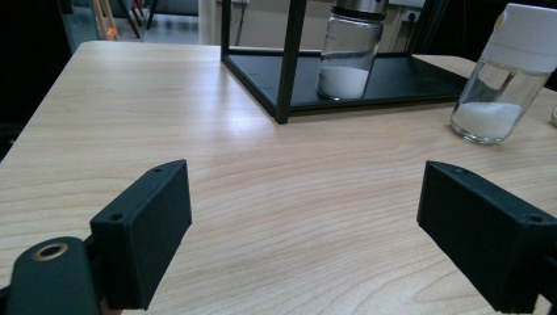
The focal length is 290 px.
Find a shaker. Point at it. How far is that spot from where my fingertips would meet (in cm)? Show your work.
Where the fingertips would meet: pixel (302, 176), depth: about 11.4 cm
Shaker: pixel (355, 25), depth: about 27.8 cm
Forward = object depth - fingertip depth = 27.8 - 11.4 = 16.4 cm
Right of the fingertips: about 6.6 cm
Down from the fingertips: about -13.7 cm
Distance = sqrt(forward^2 + right^2 + down^2) = sqrt(16.4^2 + 6.6^2 + (-13.7)^2) = 22.4 cm
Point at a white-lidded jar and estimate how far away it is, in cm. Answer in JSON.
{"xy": [516, 62], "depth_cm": 25.5}
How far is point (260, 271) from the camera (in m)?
0.146
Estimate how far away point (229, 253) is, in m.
0.152
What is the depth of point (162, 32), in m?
3.025
